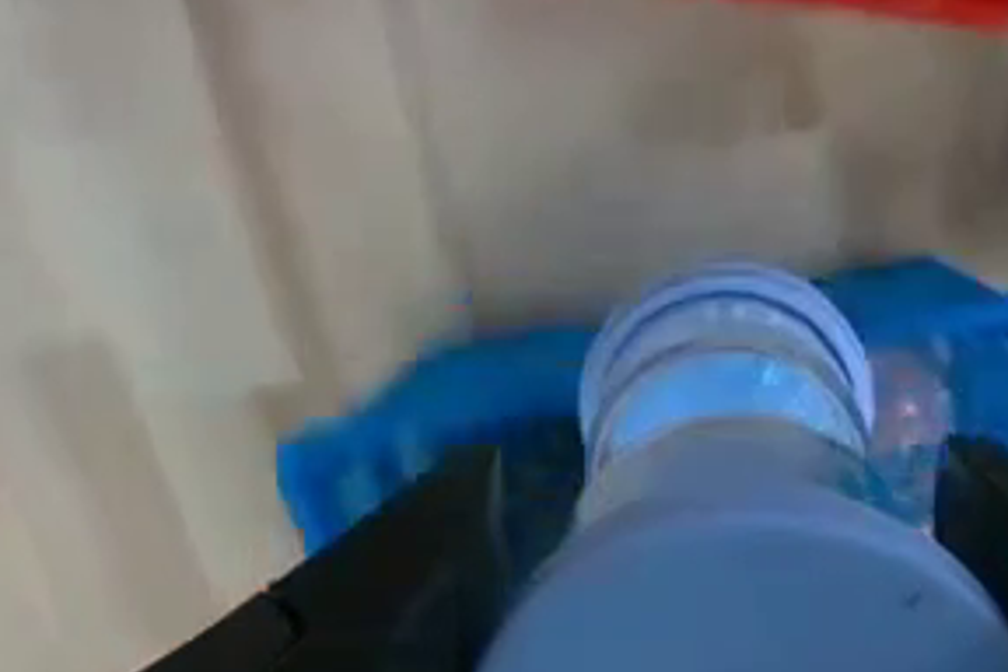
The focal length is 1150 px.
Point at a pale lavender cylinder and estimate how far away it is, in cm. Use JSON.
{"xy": [743, 635], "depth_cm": 7.9}
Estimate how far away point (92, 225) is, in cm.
26.6
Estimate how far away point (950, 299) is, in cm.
21.4
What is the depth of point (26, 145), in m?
0.258
